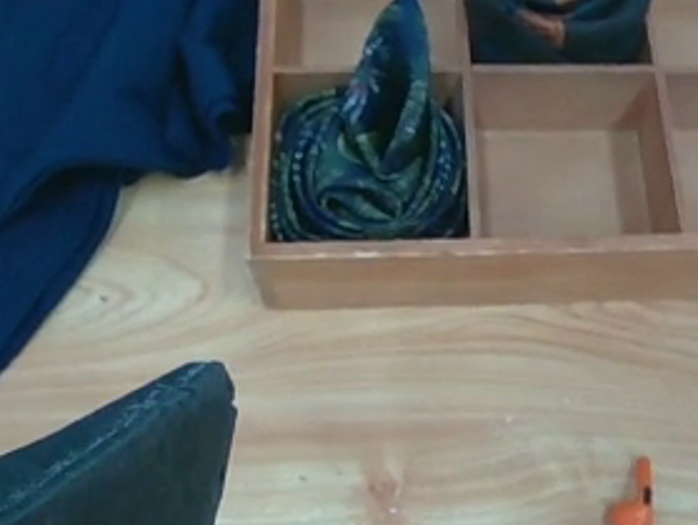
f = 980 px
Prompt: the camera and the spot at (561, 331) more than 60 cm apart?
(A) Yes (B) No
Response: B

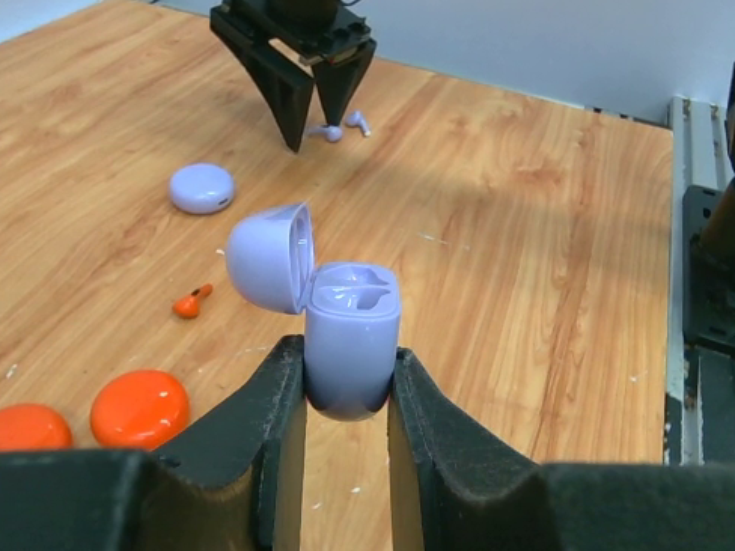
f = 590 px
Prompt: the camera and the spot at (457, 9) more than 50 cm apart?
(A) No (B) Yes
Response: B

